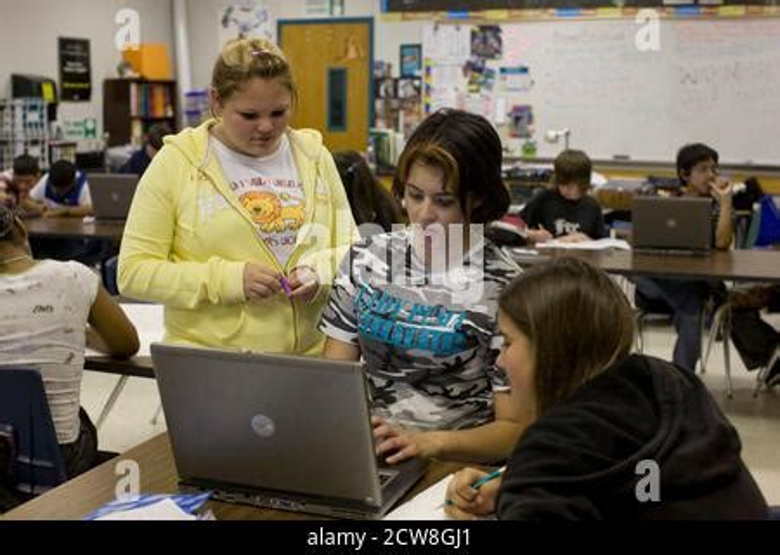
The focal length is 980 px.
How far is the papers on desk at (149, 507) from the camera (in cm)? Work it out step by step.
Endpoints: (83, 517), (213, 515)
True span ≈ 17.9 cm
Apparent span = √((213 - 83)² + (517 - 515)²) = 130 px
Distance from the camera = focal length · true span / apparent span = 980 · 17.9 / 130 = 134.9 cm
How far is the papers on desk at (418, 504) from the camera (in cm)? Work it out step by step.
Endpoints: (382, 519), (453, 476)
True span ≈ 13.1 cm
Apparent span = √((453 - 382)² + (519 - 476)²) = 83 px
Distance from the camera = focal length · true span / apparent span = 980 · 13.1 / 83 = 154.7 cm
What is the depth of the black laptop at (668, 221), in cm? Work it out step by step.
Endpoints: (631, 223), (714, 223)
True span ≈ 37.3 cm
Apparent span = 714 - 631 = 83 px
Distance from the camera = focal length · true span / apparent span = 980 · 37.3 / 83 = 440.4 cm
